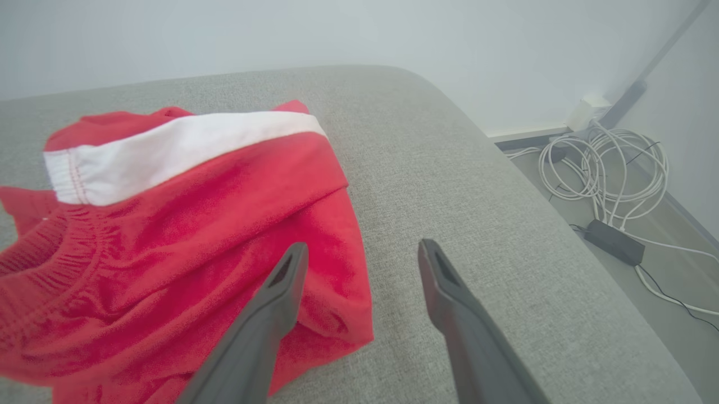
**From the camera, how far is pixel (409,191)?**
The camera is 200 millimeters from pixel (409,191).

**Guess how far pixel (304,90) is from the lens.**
It's about 260 millimeters away.

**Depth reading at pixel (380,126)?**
About 243 millimeters from the camera.

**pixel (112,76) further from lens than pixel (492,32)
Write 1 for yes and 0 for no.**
0

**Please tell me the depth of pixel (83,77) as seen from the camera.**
Roughly 361 millimeters from the viewpoint.

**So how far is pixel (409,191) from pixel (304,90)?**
It comes to 148 millimeters.

